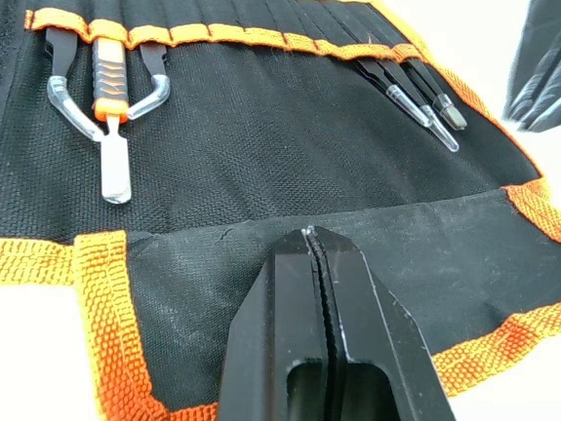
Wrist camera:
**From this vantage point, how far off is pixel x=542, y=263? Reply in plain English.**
Pixel x=542, y=263 sits about 4.7 inches away.

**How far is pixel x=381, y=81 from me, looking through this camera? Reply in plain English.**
Looks like 6.6 inches.

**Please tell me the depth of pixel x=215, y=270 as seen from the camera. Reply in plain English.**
Depth: 3.5 inches.

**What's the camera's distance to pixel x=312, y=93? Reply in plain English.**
That's 5.8 inches.

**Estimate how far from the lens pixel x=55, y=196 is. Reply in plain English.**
It's 3.6 inches away.

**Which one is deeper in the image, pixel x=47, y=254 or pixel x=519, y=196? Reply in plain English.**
Pixel x=519, y=196.

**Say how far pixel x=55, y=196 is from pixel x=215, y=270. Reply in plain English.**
They're about 1.7 inches apart.

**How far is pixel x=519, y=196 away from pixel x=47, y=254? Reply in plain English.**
~5.7 inches

